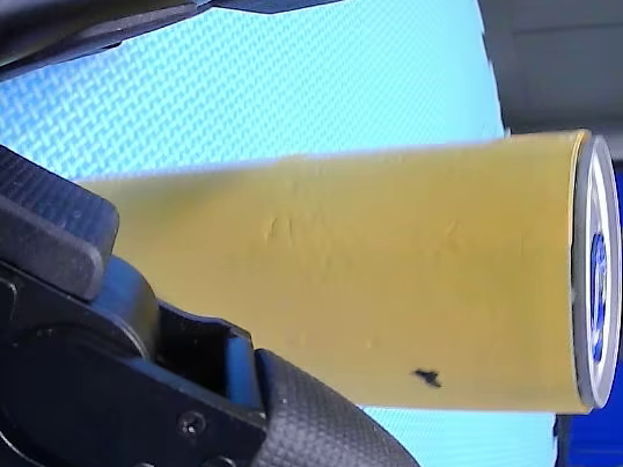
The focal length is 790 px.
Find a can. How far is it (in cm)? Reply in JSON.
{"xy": [382, 269], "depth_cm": 14.9}
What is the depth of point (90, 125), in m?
0.22
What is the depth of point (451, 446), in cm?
50.3
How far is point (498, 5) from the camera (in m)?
2.25
